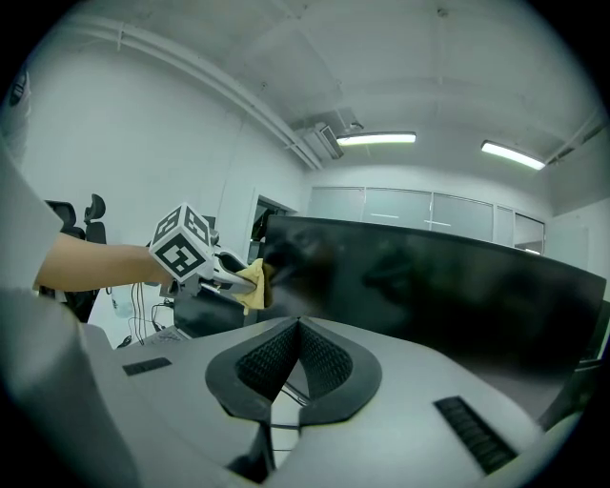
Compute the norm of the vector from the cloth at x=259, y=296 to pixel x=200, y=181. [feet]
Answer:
Just about 6 ft.
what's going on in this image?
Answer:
A person's arm with a marker-covered handheld gripper is holding a cloth against a big dark screen in a white-walled room, seen through a fisheye camera with another gripper's jaws at the bottom.
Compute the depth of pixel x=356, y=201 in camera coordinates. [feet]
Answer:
8 ft from the camera.
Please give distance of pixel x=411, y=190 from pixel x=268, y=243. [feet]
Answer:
That's roughly 9 ft.
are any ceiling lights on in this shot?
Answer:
Yes, the ceiling lights are on.
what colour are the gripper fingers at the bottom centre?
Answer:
black
